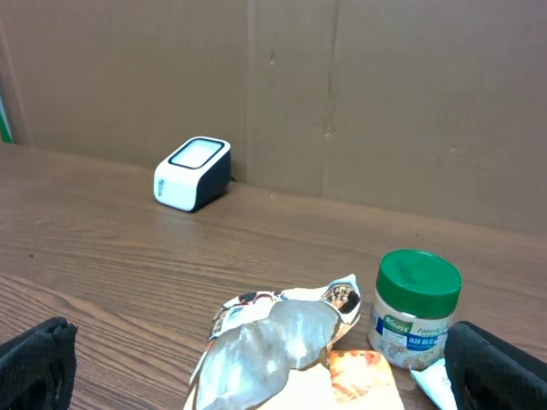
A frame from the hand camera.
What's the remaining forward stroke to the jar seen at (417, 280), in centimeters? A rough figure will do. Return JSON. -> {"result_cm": 17}
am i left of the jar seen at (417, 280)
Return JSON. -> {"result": true}
